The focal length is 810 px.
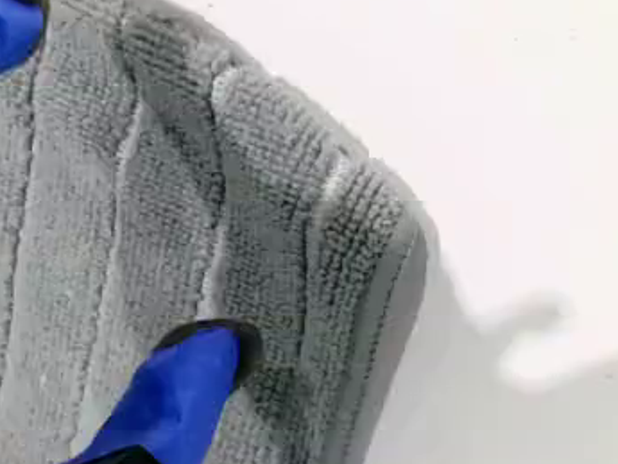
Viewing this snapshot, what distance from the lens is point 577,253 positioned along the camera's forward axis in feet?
0.473

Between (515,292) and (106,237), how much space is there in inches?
3.50

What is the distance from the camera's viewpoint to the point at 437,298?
157 millimetres

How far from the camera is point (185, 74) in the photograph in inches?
6.29

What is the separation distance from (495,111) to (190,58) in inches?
2.34

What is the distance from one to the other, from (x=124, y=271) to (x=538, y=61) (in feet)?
0.319

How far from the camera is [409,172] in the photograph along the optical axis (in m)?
0.155

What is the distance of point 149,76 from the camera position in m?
0.164

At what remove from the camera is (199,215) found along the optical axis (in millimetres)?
167

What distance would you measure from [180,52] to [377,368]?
7.3 cm

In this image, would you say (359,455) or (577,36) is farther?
(359,455)

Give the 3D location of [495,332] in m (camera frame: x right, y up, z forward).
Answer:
(0.035, -0.019, 0.155)

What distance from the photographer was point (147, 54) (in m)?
0.163

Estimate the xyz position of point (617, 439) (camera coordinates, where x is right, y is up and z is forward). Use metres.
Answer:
(0.056, -0.038, 0.149)

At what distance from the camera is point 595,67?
0.447ft

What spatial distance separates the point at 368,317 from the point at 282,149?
0.036 m

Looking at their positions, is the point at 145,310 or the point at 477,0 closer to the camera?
the point at 477,0

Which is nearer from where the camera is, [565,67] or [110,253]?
[565,67]

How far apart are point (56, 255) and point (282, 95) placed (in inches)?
2.78

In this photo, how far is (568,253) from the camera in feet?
0.475

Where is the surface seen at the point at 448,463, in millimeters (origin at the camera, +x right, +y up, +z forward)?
(29, -47, 166)
